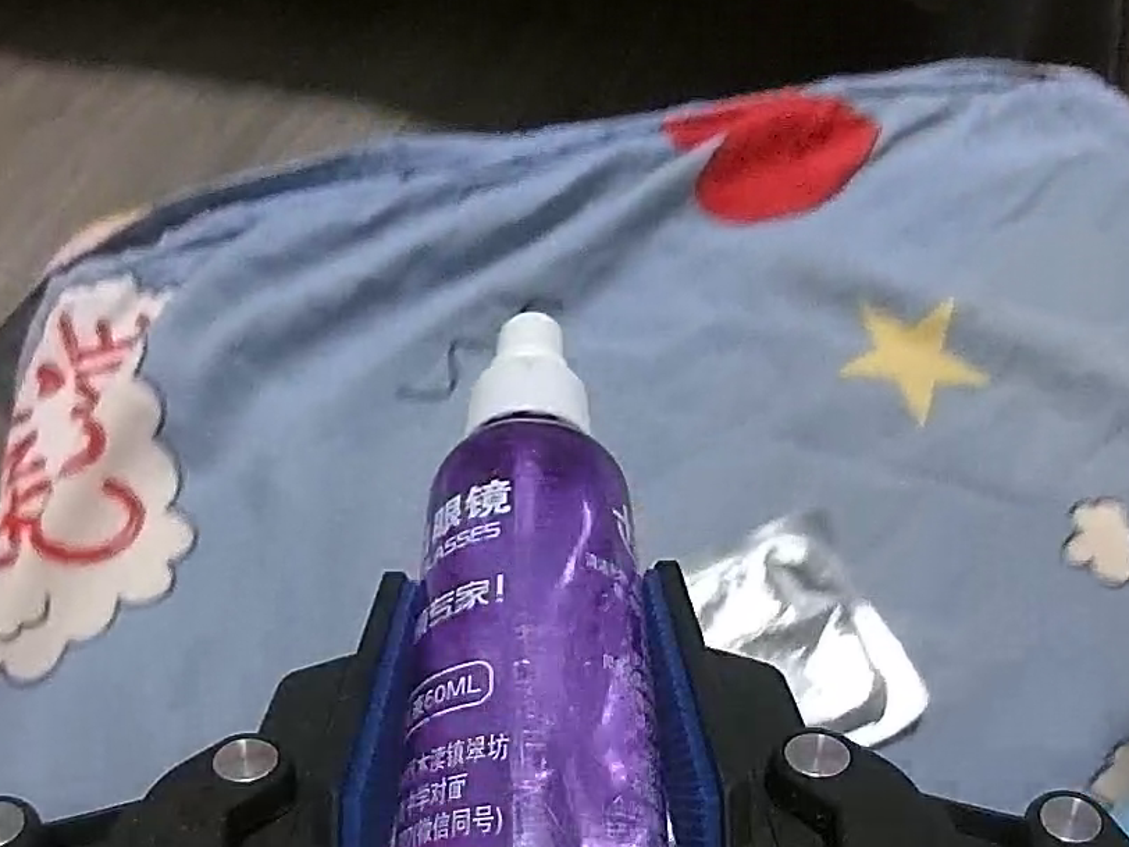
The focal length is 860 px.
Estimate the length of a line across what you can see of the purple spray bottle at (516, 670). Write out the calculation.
Physical size ≈ 2.8 cm
Opposite edges: (413, 670), (647, 670)
Size in pixels = 647 − 413 = 234 px
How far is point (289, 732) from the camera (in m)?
0.08
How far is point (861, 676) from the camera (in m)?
0.21
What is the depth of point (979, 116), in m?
0.34
